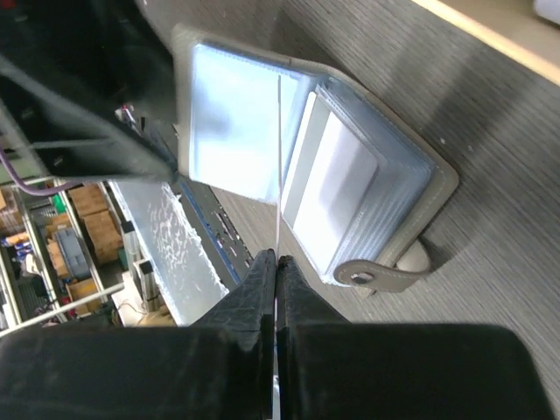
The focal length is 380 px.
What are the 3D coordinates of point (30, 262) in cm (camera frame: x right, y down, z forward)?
(-232.0, 49.4, 351.6)

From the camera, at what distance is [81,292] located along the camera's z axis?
353.3 cm

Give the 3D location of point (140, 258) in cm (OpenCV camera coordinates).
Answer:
(-35.6, 12.5, 97.1)

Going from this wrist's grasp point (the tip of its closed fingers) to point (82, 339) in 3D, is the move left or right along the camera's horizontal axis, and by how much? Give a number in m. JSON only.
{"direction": "left", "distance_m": 0.017}

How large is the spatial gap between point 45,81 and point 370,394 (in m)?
0.20

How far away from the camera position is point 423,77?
0.15m

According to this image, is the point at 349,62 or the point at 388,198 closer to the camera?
the point at 388,198

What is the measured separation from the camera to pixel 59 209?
3922 millimetres

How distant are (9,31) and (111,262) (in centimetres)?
411.8

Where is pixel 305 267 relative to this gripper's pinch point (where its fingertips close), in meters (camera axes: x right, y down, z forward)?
(0.020, 0.022, 0.127)

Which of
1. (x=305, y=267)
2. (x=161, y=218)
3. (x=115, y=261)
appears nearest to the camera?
(x=305, y=267)

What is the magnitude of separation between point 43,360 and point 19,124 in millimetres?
194

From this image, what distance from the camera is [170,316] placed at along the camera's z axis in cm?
90.6

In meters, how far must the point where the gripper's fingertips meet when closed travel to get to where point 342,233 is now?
0.04

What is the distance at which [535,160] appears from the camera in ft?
0.40

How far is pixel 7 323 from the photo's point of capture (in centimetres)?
334.9

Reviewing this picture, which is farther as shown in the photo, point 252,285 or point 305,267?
point 305,267

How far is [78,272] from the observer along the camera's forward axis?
11.741 feet

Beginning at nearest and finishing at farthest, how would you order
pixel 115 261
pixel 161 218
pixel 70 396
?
pixel 70 396
pixel 161 218
pixel 115 261

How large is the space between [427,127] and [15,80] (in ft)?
0.60

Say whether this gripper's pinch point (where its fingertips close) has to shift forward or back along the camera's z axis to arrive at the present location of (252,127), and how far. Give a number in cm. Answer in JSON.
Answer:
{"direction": "forward", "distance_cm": 3.8}

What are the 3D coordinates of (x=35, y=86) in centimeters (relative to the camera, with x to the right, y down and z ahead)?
(-11.0, -5.6, 17.2)

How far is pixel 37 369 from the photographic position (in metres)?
0.03

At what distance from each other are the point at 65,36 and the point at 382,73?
0.17 m

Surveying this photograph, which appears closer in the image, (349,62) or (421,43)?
(421,43)

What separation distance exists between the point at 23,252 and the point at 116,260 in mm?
824

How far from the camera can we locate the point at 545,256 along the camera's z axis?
0.13 metres
